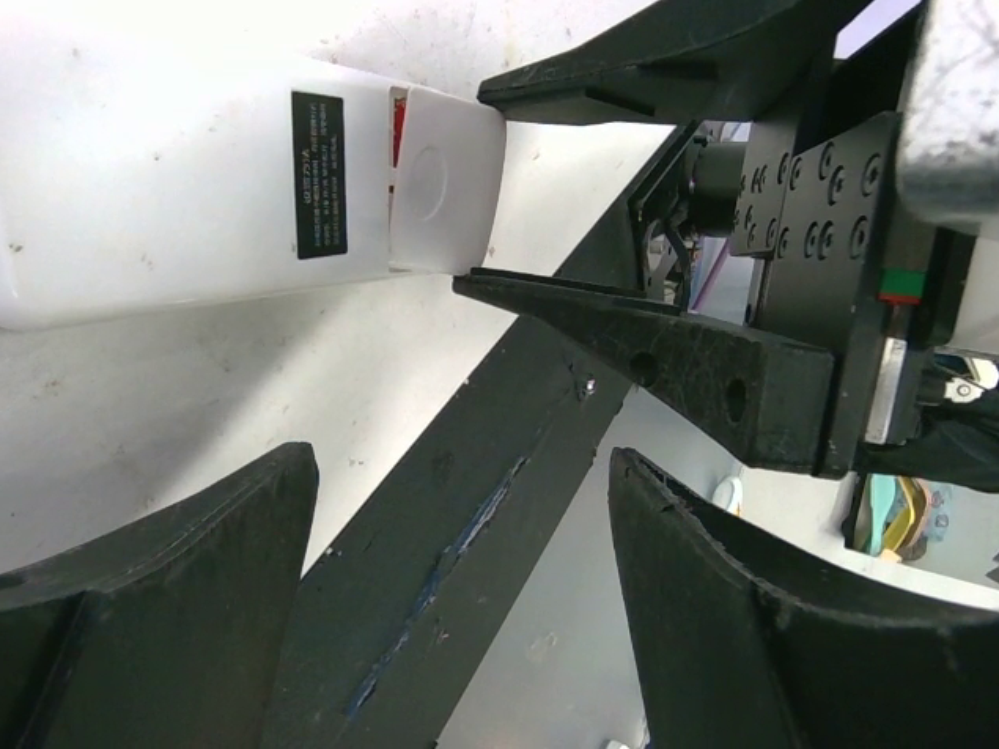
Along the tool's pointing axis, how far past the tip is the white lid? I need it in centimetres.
About 8.9 cm
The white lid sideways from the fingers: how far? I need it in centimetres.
Left 0.5 cm
